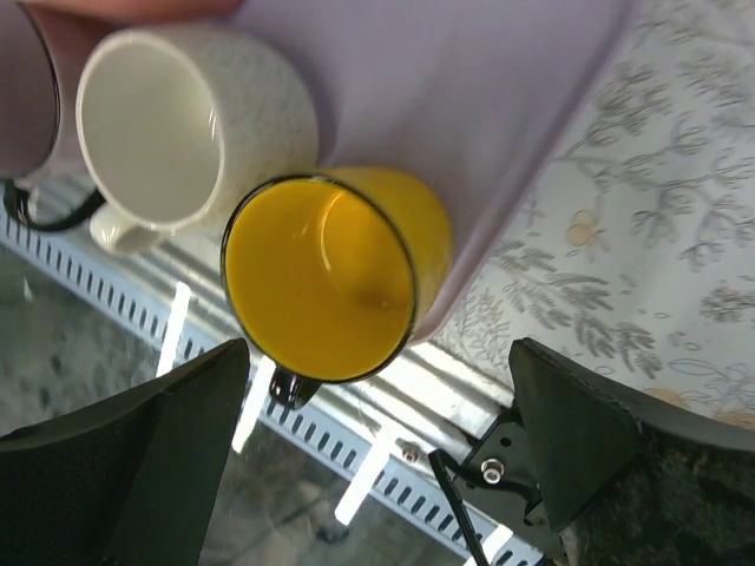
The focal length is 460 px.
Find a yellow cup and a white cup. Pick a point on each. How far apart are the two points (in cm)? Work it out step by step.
Yellow cup: at (336, 260), depth ≈ 26.7 cm
White cup: at (192, 112), depth ≈ 24.7 cm
Offset across the image ≈ 10.9 cm
Depth offset = 26.7 - 24.7 = 2.0 cm
Total distance = √(offset across the image² + depth offset²) = √(10.9² + 2.0²) = 11.1 cm
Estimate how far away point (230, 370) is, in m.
0.13
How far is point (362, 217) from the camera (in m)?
0.26
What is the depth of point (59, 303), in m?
0.38
